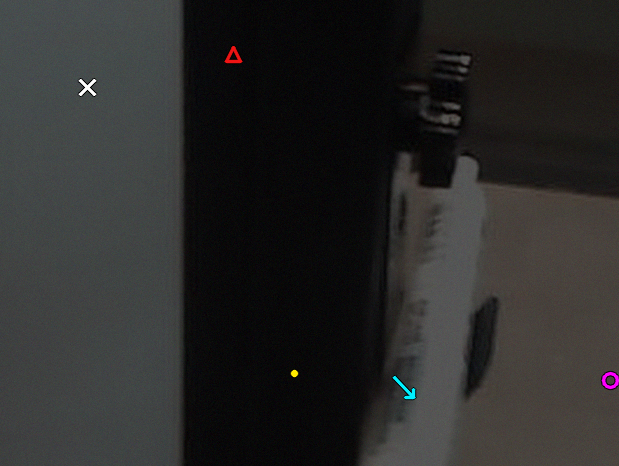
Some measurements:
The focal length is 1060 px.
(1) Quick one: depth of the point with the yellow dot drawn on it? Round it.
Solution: About 19 centimeters.
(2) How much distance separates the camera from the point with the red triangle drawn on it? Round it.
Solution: Roughly 16 centimeters from the viewpoint.
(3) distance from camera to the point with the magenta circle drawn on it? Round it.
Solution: It's 148 centimeters away.
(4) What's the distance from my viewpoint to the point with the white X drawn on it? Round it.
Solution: The point with the white X drawn on it sits about 18 centimeters away.
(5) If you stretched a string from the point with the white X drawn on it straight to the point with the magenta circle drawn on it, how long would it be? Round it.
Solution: Around 139 centimeters, point to point.
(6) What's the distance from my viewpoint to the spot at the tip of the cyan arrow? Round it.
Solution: That's 18 centimeters.
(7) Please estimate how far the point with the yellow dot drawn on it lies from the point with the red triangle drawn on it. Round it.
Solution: Estimated: 6 centimeters.
